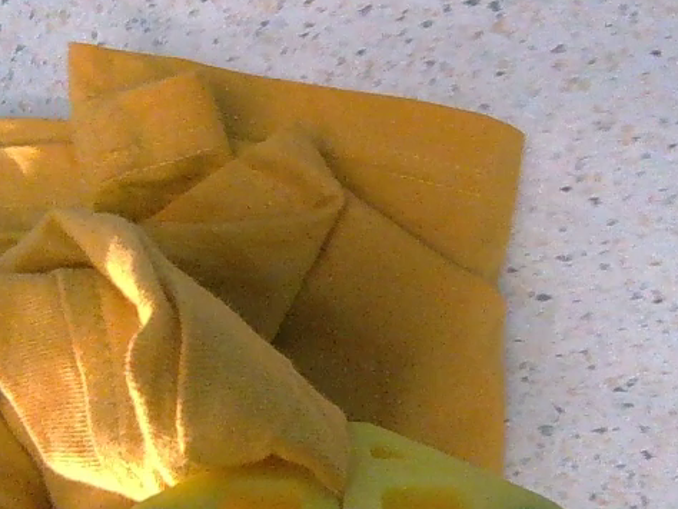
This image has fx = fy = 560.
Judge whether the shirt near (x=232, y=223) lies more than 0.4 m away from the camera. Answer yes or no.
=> No
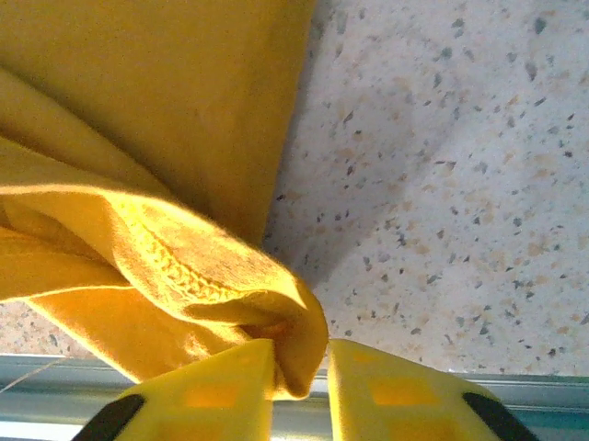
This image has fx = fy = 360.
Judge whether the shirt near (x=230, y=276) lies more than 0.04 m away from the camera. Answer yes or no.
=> Yes
